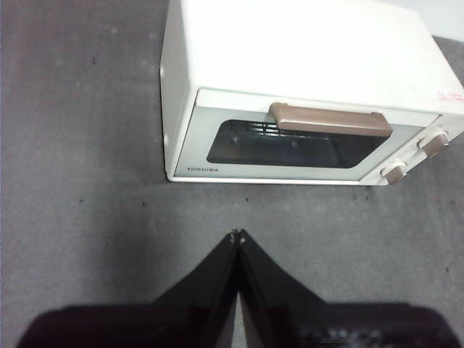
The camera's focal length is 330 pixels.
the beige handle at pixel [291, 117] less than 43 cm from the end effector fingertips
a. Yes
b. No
a

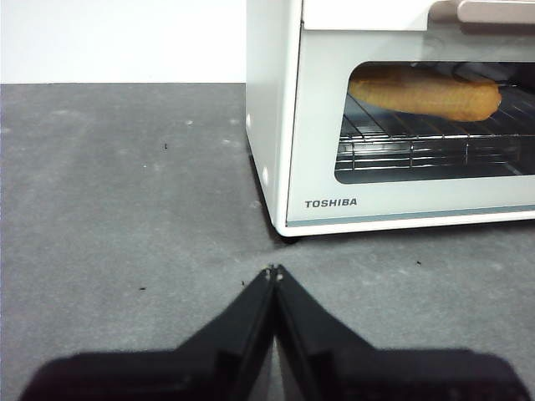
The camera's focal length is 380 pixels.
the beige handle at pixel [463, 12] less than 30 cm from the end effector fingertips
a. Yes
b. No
a

